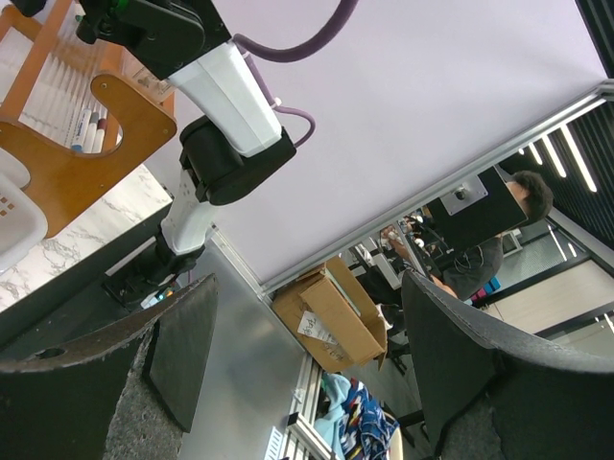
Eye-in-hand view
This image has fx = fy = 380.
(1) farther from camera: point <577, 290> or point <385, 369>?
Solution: point <577, 290>
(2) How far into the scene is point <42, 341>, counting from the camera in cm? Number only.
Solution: 50.5
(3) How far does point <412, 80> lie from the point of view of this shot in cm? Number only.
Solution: 79.8
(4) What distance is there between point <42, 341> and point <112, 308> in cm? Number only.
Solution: 12.2
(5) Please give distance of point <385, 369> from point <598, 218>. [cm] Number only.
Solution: 299.9
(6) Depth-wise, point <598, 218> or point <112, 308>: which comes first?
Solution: point <112, 308>
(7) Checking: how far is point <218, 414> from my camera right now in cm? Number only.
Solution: 68.7
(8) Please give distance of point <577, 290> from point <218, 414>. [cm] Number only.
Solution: 484.0
